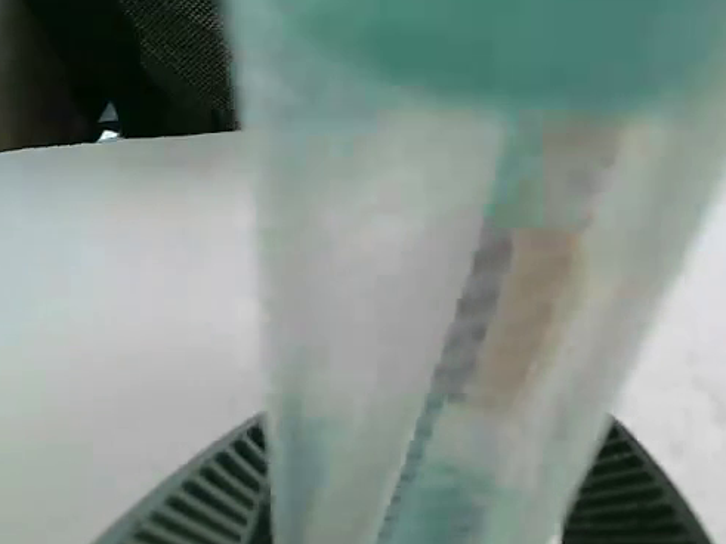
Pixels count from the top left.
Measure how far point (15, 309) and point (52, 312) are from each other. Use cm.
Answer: Best guess: 1.6cm.
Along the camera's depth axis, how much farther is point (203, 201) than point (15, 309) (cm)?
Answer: That's about 4.9cm.
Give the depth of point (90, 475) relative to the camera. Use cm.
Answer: About 22.9cm from the camera.
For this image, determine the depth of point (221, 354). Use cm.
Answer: The camera is 26.6cm from point (221, 354).
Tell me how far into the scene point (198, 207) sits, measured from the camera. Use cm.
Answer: Point (198, 207) sits about 32.5cm away.
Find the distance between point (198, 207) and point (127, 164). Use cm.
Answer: The distance is about 5.6cm.
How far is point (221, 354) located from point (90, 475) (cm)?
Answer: That's roughly 6.4cm.
